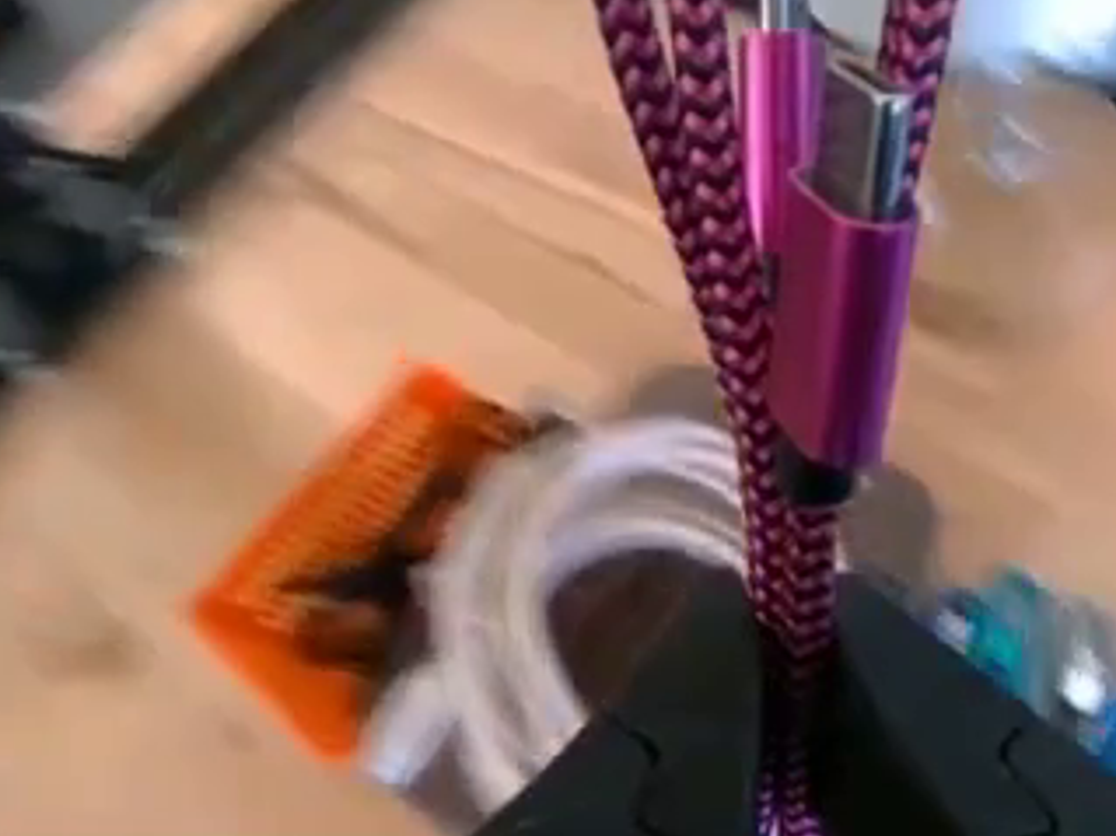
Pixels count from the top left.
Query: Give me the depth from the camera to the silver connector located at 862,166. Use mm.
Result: Around 81 mm
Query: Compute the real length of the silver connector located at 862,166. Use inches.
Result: Around 0.4 in
